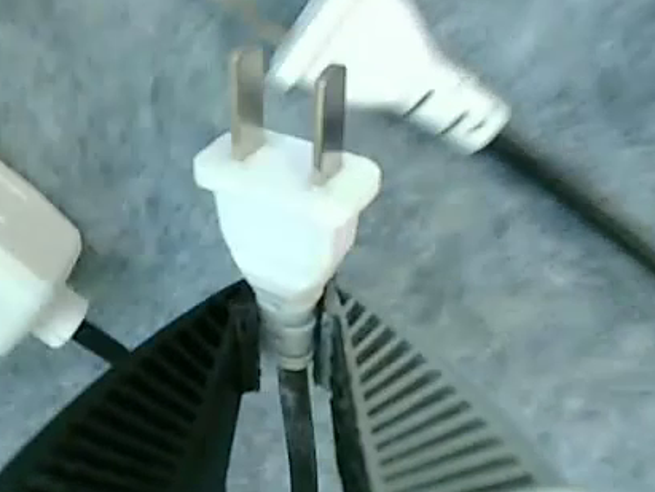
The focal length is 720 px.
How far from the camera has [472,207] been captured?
0.480ft

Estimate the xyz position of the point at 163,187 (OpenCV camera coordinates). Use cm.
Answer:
(-3.3, -1.2, 14.5)

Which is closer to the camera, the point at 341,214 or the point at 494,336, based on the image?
the point at 341,214

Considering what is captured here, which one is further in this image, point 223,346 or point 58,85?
point 58,85

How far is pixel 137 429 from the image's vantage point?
94 mm

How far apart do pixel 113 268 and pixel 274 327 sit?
51 mm

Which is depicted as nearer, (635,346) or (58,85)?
(58,85)

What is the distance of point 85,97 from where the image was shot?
136mm

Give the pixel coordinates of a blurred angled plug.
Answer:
(378, 53)

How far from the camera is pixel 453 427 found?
0.094 metres

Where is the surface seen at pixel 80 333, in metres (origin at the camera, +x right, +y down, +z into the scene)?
(-0.056, 0.020, 0.163)

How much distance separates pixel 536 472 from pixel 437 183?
6.9 centimetres

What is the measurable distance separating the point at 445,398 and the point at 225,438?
0.034 metres

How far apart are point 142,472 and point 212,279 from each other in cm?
7.1

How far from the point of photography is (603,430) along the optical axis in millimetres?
176

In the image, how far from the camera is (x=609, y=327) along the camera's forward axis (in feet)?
0.528

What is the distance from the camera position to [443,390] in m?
0.100

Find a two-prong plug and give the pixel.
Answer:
(284, 180)

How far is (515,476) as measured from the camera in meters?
0.086
